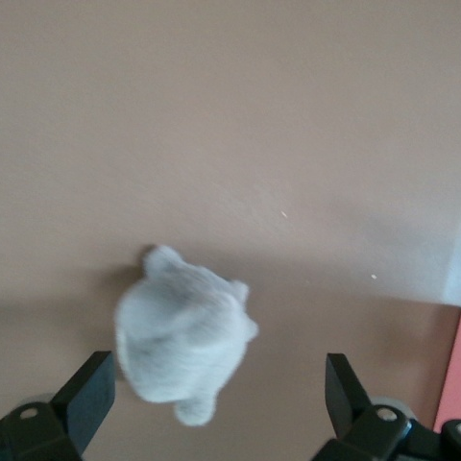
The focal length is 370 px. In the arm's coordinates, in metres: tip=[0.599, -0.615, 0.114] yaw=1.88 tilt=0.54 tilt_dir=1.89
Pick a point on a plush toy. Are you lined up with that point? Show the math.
Plush toy: at (185, 328)
Going straight down, the gripper lands at: (187, 348)
Gap right in the image ≈ 0.000 m
Gap up in the image ≈ 0.010 m
Image right, in the arm's axes = (cos(yaw), sin(yaw)) = (cos(1.88), sin(1.88)) = (-0.304, 0.953)
Image up, in the arm's axes = (-sin(yaw), cos(yaw)) = (-0.953, -0.304)
Move = gap right · image right + gap up · image up = 0.000 · (-0.304, 0.953) + 0.010 · (-0.953, -0.304) = (-0.010, -0.003) m
New position = tip + move = (0.599, -0.615) + (-0.010, -0.003) = (0.589, -0.618) m
Length of the move = √((-0.010)² + (-0.003)²) = 0.010 m
Lined up (within 0.02 m)? 0.010 < 0.02, so yes
